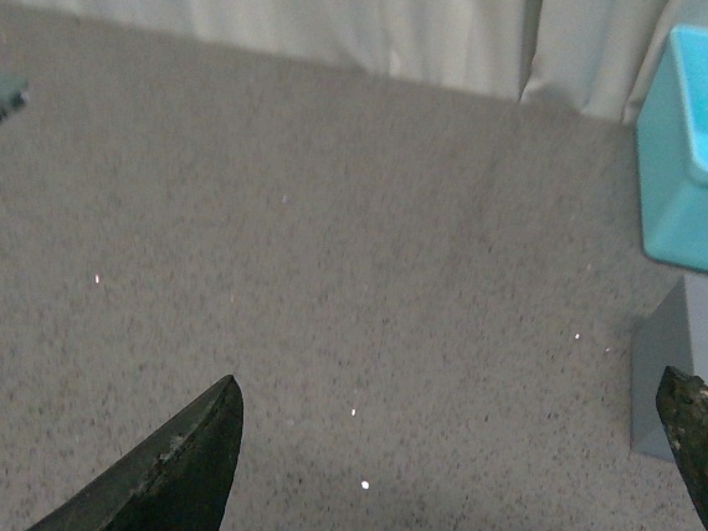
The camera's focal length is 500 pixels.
### The box at pixel (704, 184), left of the hand or right of it? Tell me briefly.
Confirmed: right.

### In gripper-forward terms, how far away is the box at pixel (704, 184) from the tips, in cm? Tell me briefly.
The box at pixel (704, 184): 27.0 centimetres.

